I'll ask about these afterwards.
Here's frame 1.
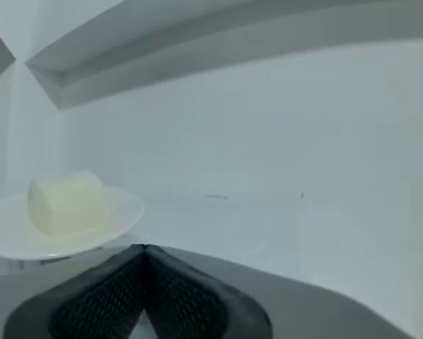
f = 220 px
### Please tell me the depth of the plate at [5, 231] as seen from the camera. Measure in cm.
11.4

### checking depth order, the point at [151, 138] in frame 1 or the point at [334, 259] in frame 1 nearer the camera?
point at [334, 259] in frame 1

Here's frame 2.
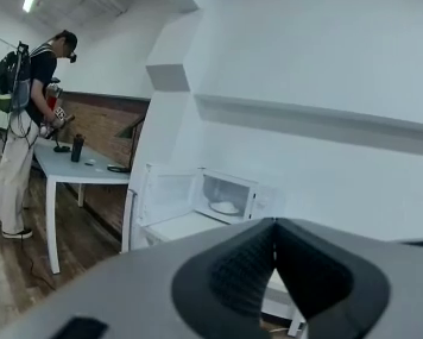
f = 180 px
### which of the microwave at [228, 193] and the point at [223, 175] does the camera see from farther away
microwave at [228, 193]

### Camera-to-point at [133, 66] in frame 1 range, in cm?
55.5

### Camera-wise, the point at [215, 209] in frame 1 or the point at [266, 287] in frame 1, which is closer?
point at [266, 287] in frame 1

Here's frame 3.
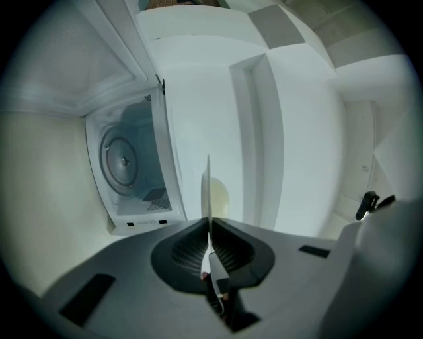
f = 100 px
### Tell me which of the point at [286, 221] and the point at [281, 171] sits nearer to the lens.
point at [281, 171]

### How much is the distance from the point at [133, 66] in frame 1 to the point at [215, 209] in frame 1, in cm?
44.7

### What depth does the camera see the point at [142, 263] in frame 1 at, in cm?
10.2

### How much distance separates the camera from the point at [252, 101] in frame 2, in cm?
109.1

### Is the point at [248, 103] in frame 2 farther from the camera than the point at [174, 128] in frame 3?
yes

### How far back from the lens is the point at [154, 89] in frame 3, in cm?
16.4

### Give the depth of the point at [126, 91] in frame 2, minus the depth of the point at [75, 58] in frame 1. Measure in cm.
125.7

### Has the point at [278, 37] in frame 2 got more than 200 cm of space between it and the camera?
no

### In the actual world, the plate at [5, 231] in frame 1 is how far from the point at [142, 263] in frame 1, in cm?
11.1

